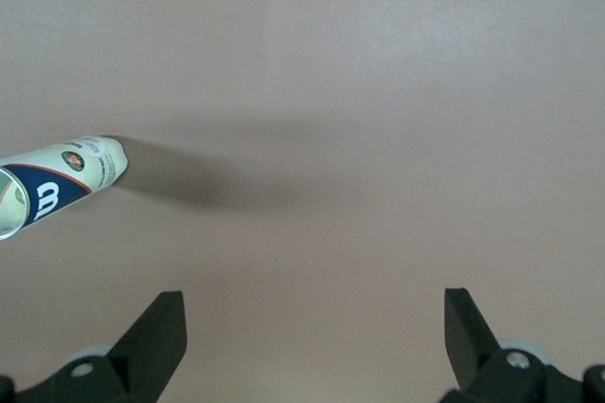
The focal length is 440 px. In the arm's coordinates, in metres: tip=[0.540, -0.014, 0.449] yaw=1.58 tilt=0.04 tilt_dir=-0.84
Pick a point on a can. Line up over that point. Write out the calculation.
Can: pixel (26, 187)
Spot straight below the gripper: (344, 132)
Gap right in the picture ≈ -0.301 m
Gap up in the picture ≈ -0.020 m
Picture right, in the arm's axes = (cos(yaw), sin(yaw)) = (cos(1.58), sin(1.58)) = (-0.009, 1.000)
Picture up, in the arm's axes = (-sin(yaw), cos(yaw)) = (-1.000, -0.009)
Move = gap right × picture right + gap up × picture up = -0.301 × (-0.009, 1.000) + (-0.020) × (-1.000, -0.009) = (0.023, -0.301) m
New position = tip + move = (0.540, -0.014) + (0.023, -0.301) = (0.563, -0.315) m
Length of the move = √(0.023² + (-0.301)²) = 0.302 m
Already lined up (within 0.02 m)? 0.302 ≥ 0.02, so no
